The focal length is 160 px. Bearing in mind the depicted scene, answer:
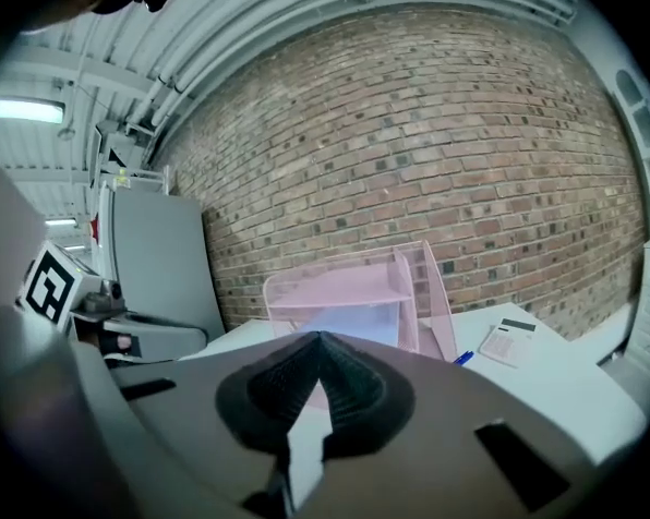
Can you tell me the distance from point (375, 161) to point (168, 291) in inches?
42.18

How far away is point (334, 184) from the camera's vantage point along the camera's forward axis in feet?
2.00

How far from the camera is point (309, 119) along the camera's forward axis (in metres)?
0.60

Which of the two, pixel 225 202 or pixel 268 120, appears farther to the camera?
pixel 225 202

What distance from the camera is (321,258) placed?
66.9 centimetres

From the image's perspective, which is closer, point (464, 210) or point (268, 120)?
point (464, 210)

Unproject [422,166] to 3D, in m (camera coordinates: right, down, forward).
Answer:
(0.351, -0.329, 0.491)

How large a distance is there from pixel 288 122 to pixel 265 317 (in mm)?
988

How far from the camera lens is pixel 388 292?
0.23m

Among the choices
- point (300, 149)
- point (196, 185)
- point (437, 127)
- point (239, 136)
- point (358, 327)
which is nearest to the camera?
point (358, 327)

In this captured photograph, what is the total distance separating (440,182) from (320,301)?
0.58 meters

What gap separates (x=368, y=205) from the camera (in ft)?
1.90

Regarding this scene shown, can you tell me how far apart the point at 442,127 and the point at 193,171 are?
1489 millimetres

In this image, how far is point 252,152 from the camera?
71.6cm

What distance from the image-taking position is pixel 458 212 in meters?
0.47

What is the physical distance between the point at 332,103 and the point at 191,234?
0.97 m

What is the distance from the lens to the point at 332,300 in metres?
0.24

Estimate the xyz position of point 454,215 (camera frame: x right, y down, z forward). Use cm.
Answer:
(45.1, -14.9, 48.0)

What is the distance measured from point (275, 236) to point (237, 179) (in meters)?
0.41

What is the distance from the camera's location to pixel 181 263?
26.91 inches

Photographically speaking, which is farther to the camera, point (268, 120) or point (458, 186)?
point (268, 120)

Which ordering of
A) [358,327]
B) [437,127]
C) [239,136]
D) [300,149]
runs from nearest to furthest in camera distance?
[358,327]
[437,127]
[300,149]
[239,136]

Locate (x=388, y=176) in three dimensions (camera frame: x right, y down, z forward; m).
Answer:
(0.234, -0.301, 0.537)
